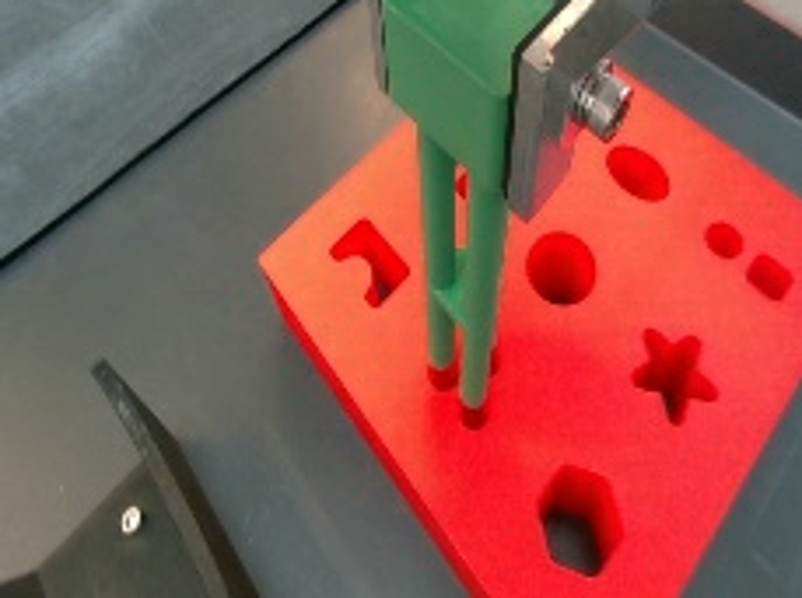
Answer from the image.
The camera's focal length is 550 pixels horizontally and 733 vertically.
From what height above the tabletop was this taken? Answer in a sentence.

The camera is at 288 mm.

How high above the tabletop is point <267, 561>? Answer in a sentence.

Its height is 0 mm.

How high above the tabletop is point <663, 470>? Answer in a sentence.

It's 49 mm up.

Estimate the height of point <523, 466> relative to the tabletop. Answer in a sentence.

Its height is 49 mm.

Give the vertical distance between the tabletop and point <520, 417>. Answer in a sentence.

It's 50 mm up.

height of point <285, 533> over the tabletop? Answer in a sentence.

Its height is 0 mm.

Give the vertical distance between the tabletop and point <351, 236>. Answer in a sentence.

It's 45 mm up.

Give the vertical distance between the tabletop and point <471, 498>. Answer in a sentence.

It's 49 mm up.

